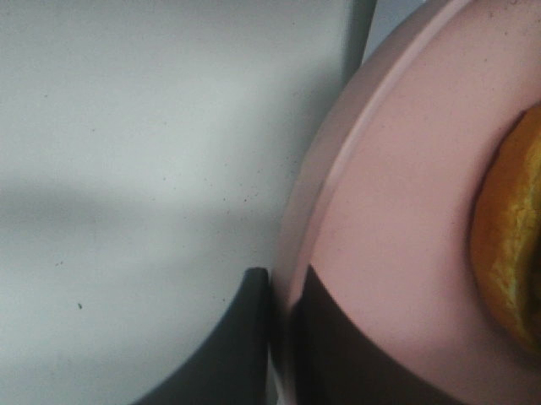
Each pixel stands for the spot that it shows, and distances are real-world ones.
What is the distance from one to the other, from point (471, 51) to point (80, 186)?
0.134 m

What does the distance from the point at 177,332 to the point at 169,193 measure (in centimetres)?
6.2

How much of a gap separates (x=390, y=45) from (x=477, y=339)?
11.6 centimetres

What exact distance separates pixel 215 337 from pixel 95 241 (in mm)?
97

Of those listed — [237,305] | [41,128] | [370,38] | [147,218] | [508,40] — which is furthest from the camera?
[370,38]

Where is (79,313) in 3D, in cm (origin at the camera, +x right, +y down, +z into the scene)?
(-7.2, 4.8, 16.1)

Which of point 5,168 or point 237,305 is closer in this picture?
point 237,305

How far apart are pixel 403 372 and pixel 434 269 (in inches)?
3.29

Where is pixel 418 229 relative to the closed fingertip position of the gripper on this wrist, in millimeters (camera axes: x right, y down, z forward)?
(47, -18, 16)

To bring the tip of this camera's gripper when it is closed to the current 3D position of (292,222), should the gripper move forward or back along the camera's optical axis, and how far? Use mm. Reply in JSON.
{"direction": "back", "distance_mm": 20}

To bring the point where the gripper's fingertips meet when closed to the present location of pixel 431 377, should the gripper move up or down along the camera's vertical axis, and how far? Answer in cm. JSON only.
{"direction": "down", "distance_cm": 3.5}

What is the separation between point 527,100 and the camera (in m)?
0.137

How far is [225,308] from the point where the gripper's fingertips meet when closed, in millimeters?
84

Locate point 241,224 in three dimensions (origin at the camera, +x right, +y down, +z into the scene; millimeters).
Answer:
(-14, 17, 195)

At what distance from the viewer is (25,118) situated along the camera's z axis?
140 mm

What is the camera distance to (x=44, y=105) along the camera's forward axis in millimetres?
142

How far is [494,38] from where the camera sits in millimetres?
119

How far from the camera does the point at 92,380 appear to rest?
169mm

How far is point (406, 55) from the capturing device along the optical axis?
0.088m

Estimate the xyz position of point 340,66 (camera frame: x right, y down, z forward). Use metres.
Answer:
(0.034, -0.060, 0.211)

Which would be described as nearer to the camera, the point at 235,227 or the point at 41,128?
the point at 41,128

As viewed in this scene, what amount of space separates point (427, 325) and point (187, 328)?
101 mm

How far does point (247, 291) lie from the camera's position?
0.321 ft

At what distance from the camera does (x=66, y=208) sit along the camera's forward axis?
15.2 cm

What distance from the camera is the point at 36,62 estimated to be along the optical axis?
0.139 metres

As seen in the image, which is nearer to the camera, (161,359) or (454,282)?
(454,282)

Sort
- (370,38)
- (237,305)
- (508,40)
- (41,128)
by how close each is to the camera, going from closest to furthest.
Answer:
1. (237,305)
2. (508,40)
3. (41,128)
4. (370,38)
